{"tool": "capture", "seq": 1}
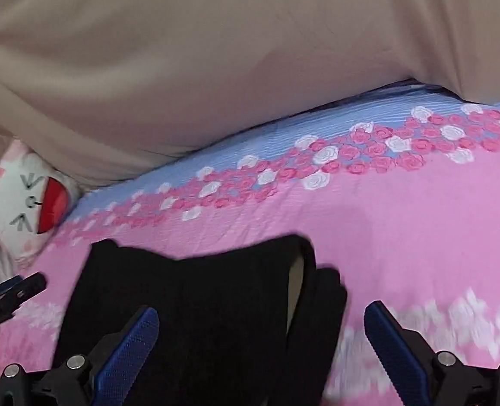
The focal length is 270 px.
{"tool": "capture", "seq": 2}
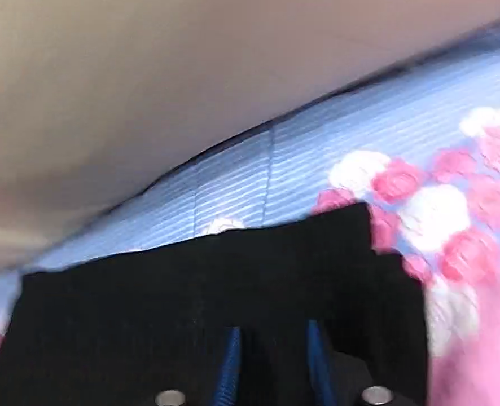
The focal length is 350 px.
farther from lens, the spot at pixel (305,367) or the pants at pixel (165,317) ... the pants at pixel (165,317)
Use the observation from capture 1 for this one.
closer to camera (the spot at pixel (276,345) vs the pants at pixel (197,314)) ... the spot at pixel (276,345)
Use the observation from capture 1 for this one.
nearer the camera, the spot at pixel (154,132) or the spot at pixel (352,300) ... the spot at pixel (352,300)
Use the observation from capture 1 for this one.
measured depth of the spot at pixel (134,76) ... 37.6 centimetres
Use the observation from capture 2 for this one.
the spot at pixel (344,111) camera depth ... 25.9 centimetres
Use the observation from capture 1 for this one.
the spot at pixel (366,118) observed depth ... 36.2 centimetres
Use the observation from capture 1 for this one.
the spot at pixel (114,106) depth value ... 41.2 centimetres
